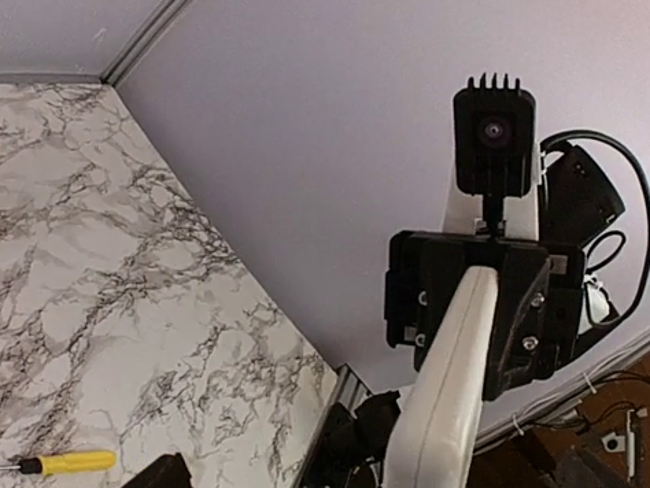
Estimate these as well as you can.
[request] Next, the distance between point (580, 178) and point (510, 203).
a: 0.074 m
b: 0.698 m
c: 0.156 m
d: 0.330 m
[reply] a
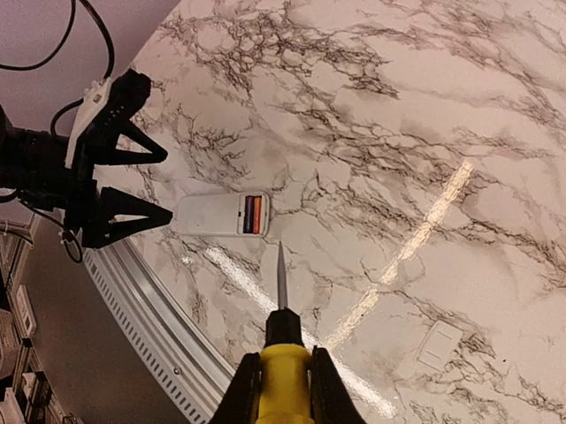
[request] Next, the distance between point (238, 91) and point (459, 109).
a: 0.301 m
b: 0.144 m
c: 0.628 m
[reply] a
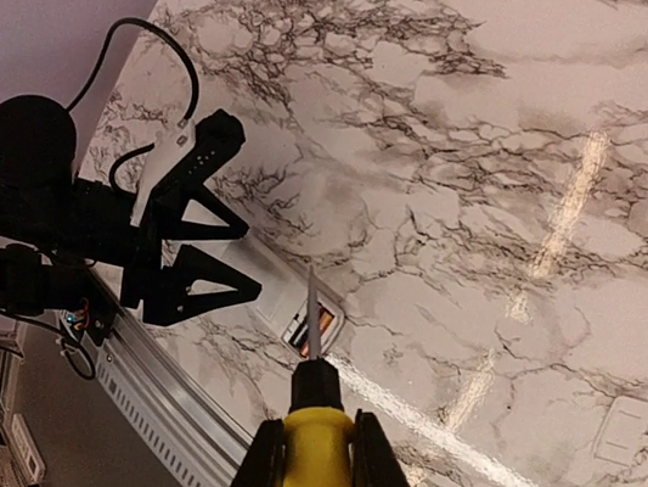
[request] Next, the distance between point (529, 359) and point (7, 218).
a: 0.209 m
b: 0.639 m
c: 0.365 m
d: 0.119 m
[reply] c
